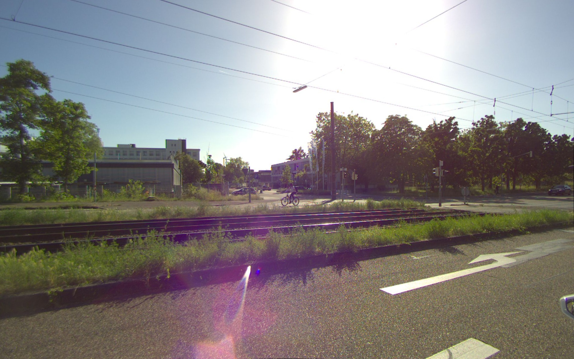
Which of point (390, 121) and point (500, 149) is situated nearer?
point (390, 121)

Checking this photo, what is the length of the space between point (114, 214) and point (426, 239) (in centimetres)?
1090

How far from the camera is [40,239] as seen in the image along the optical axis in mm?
6998

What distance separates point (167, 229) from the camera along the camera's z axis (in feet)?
28.1

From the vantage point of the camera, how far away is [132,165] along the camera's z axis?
4248 cm

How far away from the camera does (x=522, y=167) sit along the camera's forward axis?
188 ft

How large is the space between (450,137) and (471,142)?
11775 mm

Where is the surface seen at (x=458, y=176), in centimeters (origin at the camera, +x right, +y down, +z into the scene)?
(3192, -84, 5563)

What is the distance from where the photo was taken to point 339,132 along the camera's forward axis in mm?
60673

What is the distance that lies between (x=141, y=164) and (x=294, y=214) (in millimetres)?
36692

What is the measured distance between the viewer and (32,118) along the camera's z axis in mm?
22230

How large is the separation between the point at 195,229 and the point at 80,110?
65.0 ft

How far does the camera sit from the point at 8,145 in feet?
68.7

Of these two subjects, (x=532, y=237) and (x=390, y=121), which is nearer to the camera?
(x=532, y=237)

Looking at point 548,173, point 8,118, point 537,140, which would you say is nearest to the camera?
point 8,118

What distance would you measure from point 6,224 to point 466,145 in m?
61.5

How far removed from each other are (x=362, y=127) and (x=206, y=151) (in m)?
40.4

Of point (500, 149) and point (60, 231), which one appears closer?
point (60, 231)

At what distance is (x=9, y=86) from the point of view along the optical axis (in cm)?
2033

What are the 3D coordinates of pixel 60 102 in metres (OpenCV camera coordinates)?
(-17.67, -5.87, 22.77)

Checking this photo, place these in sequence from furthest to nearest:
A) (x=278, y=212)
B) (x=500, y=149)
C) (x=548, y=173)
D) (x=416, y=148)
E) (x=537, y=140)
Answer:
1. (x=548, y=173)
2. (x=537, y=140)
3. (x=500, y=149)
4. (x=416, y=148)
5. (x=278, y=212)

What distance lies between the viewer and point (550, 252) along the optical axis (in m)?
6.58

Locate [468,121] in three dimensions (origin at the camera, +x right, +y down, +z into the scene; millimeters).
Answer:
(33378, -10682, 54644)
